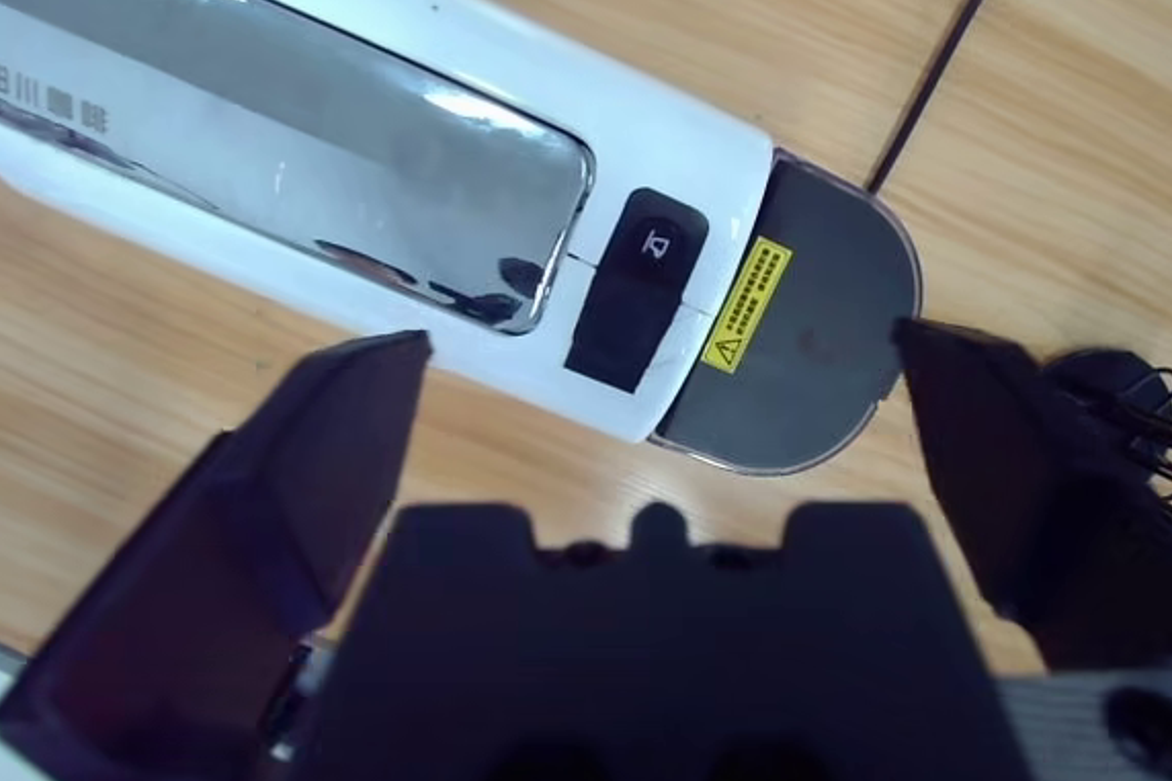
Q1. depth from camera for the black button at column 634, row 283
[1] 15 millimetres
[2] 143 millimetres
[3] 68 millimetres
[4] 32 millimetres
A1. [2]

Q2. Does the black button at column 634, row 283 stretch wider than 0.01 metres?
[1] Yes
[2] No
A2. [1]

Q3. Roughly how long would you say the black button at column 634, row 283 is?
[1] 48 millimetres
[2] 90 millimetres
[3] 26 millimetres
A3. [1]

